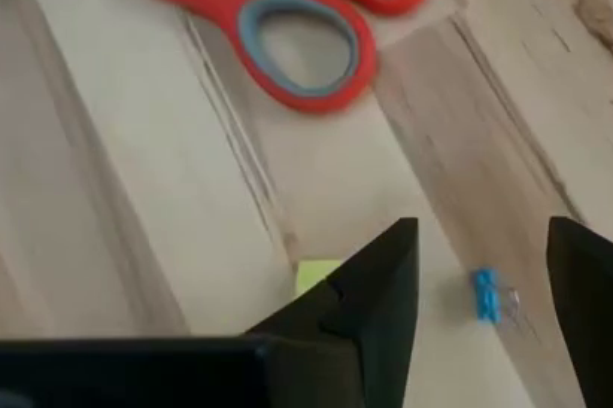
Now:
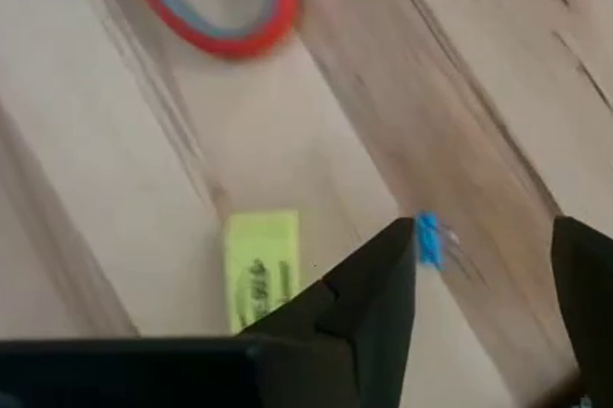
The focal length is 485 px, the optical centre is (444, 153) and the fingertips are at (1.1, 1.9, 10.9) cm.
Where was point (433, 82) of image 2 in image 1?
[496, 143]
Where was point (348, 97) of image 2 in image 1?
[415, 153]
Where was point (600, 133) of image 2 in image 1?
out of view
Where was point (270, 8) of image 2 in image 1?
[351, 70]
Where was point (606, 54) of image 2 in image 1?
out of view
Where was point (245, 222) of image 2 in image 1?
[312, 267]
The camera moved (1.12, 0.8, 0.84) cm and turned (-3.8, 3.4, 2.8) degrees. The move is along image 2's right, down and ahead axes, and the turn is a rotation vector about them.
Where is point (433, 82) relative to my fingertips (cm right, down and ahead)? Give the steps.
Same point in image 1: (496, 143)
Lens distortion: small
Without the rotation = (496, 143) rotated by (3.8, -3.4, -2.8) degrees = (466, 109)
Disparity in x = 466 - 433 = 33 px
Pixels from centre = 466 - 444 = 22 px
Depth = (focal length * move right - pixels from centre * move ahead) / disparity = (485 * 1.12 - 22 * 0.84) / 33 = (543.2 - 18.48) / 33 = 524.72 / 33 = 15.9 cm
Right of the camera = (x - centre x) * depth / focal length = (433 - 444) * 15.9 / 485 = -0.4 cm
Down from the camera = (y - centre y) * depth / focal length = (82 - 153) * 15.9 / 485 = -2.3 cm
Offset = (right, down, depth) - fingertips = (-0.4, -2.3, 15.9) - (1.1, 1.9, 10.9) = (-1.5, -4.2, 5.0) cm
Between the fingers? no
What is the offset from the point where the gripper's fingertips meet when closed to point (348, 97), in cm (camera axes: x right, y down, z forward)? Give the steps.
Same point in image 1: (415, 153)
Lens distortion: small
Without the rotation = (415, 153) rotated by (3.8, -3.4, -2.8) degrees = (385, 123)
Disparity in x = 385 - 348 = 37 px
Pixels from centre = 385 - 444 = -59 px
Depth = (focal length * move right - pixels from centre * move ahead) / disparity = (485 * 1.12 - (-59) * 0.84) / 37 = (543.2 - (-49.56)) / 37 = 592.76 / 37 = 16.0 cm
Right of the camera = (x - centre x) * depth / focal length = (348 - 444) * 16.0 / 485 = -3.2 cm
Down from the camera = (y - centre y) * depth / focal length = (97 - 153) * 16.0 / 485 = -1.8 cm
Offset = (right, down, depth) - fingertips = (-3.2, -1.8, 16.0) - (1.1, 1.9, 10.9) = (-4.3, -3.7, 5.1) cm
Between the fingers? no
